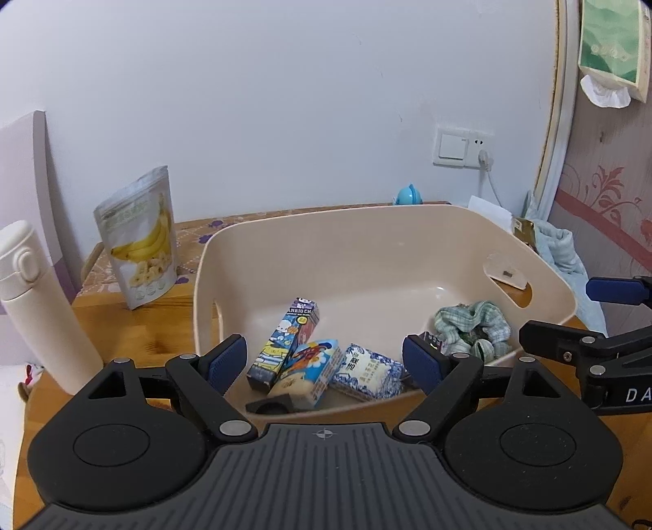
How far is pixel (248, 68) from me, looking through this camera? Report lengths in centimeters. 41.8 centimeters
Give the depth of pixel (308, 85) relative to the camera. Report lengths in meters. 0.461 meters
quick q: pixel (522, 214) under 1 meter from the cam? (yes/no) yes
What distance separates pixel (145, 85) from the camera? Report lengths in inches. 14.9 inches
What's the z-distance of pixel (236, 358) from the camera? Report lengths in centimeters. 12.4 centimeters
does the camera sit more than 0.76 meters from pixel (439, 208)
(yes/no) no
